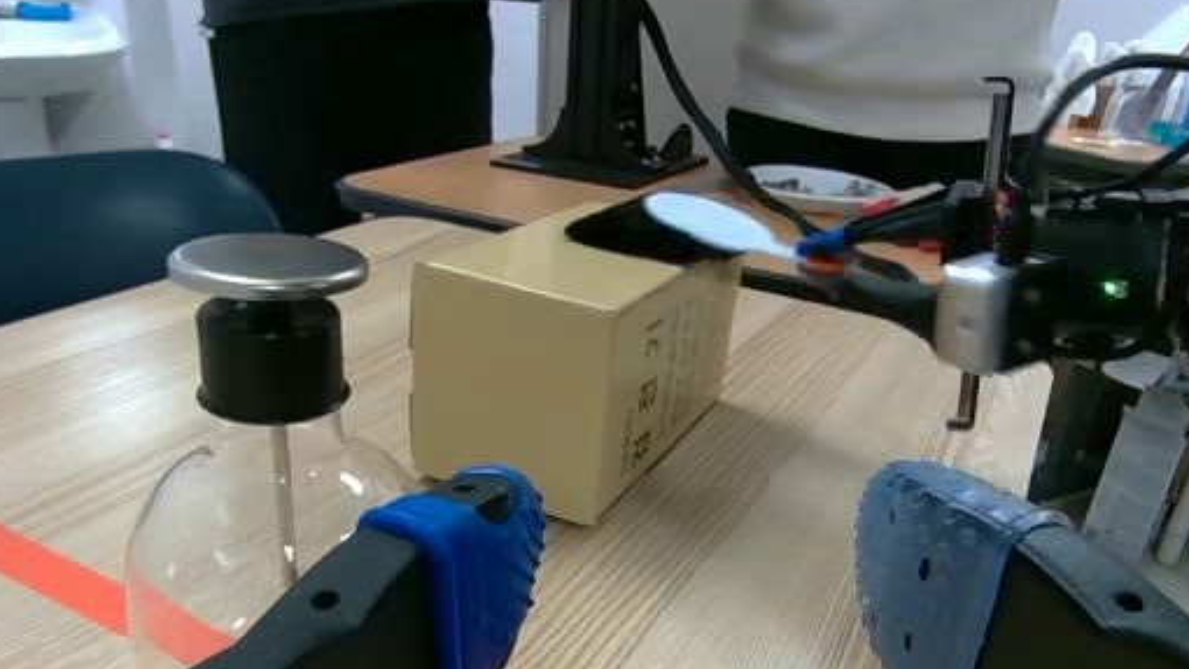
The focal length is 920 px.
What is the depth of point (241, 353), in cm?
23.2
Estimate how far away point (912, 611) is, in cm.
12.3
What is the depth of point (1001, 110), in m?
0.401
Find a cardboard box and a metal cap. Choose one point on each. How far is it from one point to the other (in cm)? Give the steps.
Cardboard box: pixel (565, 357), depth ≈ 37.9 cm
Metal cap: pixel (243, 264), depth ≈ 23.0 cm
Difference across the image ≈ 7.1 cm
Depth difference = 37.9 − 23.0 = 14.9 cm
Total distance = √(difference across the image² + depth difference²) = √(7.1² + 14.9²) = 16.5 cm
